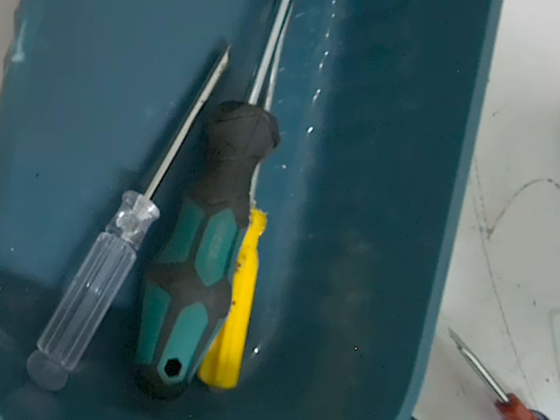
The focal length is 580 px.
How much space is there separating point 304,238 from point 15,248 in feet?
0.411

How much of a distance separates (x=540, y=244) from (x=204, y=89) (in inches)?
9.10

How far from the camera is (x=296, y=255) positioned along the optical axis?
0.269m

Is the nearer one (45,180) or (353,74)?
(45,180)

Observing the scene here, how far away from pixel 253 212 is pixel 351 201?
0.040 m

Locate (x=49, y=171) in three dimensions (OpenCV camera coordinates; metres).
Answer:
(-0.083, -0.013, 0.203)

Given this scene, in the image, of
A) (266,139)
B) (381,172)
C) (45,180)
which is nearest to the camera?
(45,180)

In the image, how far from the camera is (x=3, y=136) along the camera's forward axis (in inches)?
5.12

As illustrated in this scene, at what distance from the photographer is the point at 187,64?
236mm

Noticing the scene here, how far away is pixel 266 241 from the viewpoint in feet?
0.879

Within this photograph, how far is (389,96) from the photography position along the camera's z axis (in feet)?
0.851

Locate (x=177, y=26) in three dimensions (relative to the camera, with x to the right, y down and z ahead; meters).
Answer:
(-0.040, -0.069, 0.232)

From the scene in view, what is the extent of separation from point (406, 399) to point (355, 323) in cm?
3.1

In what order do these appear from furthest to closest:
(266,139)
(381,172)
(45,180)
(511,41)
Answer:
(511,41)
(381,172)
(266,139)
(45,180)

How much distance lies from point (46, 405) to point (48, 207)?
6.7cm

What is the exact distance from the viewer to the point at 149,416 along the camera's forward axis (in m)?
0.212

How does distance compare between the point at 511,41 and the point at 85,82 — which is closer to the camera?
the point at 85,82

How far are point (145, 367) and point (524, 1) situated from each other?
276mm

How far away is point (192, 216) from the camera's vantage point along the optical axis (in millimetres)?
218

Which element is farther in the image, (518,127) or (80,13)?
(518,127)

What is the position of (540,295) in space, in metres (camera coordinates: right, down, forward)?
(0.131, 0.043, 0.395)

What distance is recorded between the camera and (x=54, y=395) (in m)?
0.192

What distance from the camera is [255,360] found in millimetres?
258
